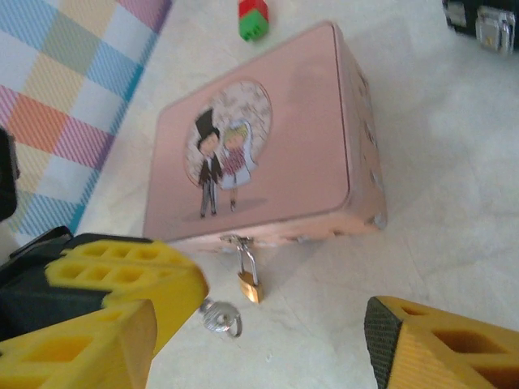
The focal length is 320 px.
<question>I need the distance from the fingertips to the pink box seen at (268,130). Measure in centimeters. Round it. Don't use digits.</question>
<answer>twenty-one centimetres</answer>
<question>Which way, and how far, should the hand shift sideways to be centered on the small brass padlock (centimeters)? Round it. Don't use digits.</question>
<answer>one centimetre left</answer>
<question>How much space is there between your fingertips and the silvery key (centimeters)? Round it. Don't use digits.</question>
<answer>six centimetres</answer>
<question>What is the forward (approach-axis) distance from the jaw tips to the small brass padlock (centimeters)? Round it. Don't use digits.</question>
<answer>nineteen centimetres</answer>
